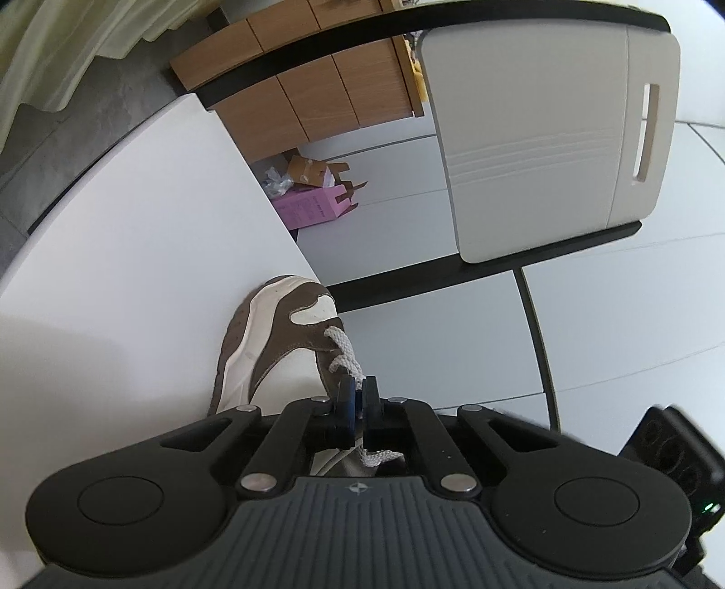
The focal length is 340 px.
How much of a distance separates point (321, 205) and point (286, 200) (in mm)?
113

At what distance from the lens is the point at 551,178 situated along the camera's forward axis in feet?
1.052

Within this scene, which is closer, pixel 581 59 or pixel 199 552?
pixel 199 552

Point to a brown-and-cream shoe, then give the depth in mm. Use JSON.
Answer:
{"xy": [277, 335], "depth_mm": 218}

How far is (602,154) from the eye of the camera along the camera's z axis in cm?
29.0

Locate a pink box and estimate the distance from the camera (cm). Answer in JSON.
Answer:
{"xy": [313, 210], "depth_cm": 106.3}

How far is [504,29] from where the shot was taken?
0.196m

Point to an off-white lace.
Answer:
[343, 349]

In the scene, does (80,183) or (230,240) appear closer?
(80,183)

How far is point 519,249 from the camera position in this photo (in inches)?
16.11

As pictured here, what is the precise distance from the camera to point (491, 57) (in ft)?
0.719

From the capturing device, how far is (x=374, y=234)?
3.412 ft

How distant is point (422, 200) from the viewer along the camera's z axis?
105.5 cm

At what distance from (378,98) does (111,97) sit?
0.631 m

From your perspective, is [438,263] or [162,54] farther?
[162,54]

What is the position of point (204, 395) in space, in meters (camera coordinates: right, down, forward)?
(-0.096, 0.058, 0.193)

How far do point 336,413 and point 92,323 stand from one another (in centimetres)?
12.2

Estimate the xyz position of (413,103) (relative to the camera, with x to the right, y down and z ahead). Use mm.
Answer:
(140, -500, 739)

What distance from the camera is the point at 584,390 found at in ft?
1.981

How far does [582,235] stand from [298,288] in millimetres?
395
